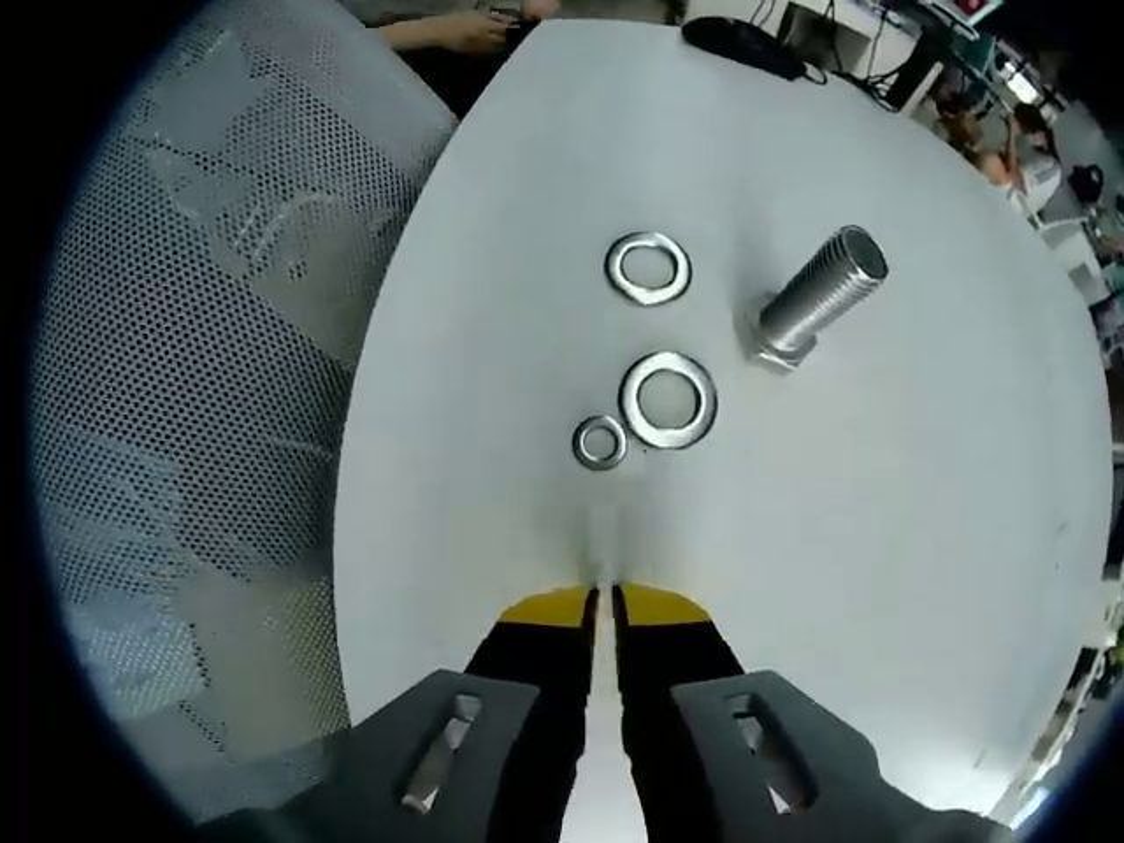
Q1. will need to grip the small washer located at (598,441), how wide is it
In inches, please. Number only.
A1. 0.8

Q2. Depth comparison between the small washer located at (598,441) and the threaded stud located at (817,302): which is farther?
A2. small washer

